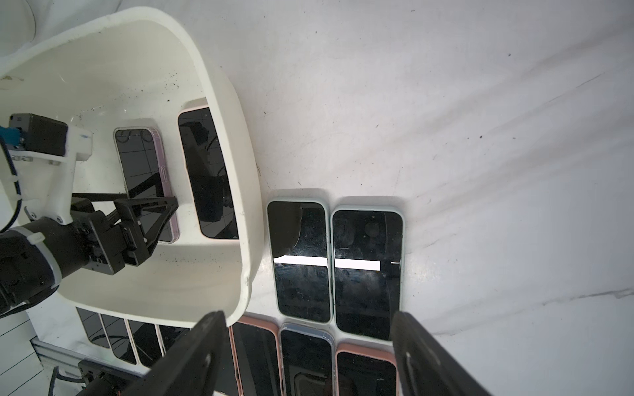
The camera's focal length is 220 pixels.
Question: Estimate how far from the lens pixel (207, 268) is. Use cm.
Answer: 31.3 cm, roughly.

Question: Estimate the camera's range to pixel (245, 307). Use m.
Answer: Roughly 0.211 m from the viewpoint.

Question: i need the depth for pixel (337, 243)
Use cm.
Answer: The depth is 24.3 cm.

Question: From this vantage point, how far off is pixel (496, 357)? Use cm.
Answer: Looks like 22.6 cm.

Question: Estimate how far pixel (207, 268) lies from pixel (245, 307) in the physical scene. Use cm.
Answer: I get 13.1 cm.

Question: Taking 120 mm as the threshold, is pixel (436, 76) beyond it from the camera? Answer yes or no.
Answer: yes

